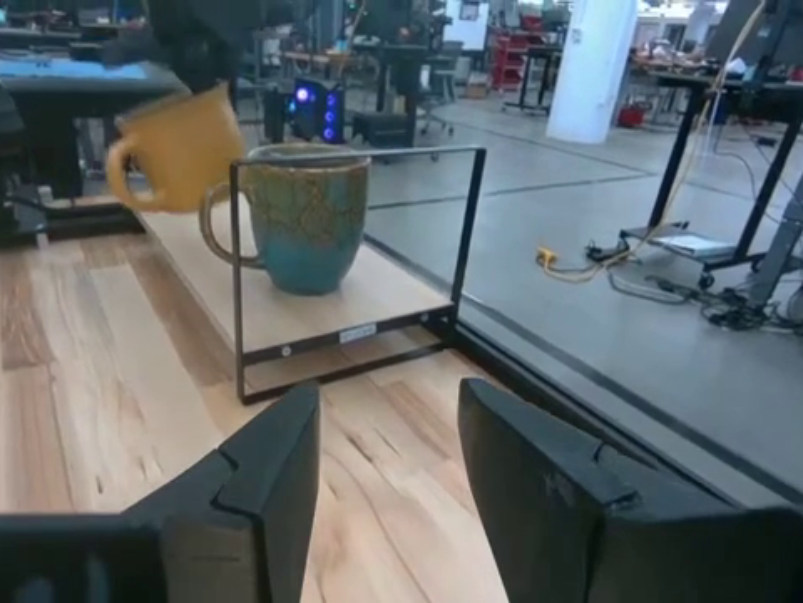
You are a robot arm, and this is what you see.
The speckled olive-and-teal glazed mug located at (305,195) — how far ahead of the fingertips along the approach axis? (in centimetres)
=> Approximately 32.4 cm.
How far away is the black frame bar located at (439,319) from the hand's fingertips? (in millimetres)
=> The gap is 395 mm.
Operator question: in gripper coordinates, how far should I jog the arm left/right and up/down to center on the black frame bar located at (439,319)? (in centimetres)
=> Shift 8.1 cm to the right and 13.1 cm down.
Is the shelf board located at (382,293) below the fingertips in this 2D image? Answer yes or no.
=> No.
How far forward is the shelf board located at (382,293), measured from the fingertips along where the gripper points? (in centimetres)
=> Around 37.1 cm to go.
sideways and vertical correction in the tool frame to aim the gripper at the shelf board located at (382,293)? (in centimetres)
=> In the tool frame, pointing the fingers straight at the shelf board located at (382,293) calls for a shift of 2.9 cm to the right and 10.9 cm down.
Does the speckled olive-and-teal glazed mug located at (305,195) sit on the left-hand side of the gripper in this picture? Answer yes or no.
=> yes
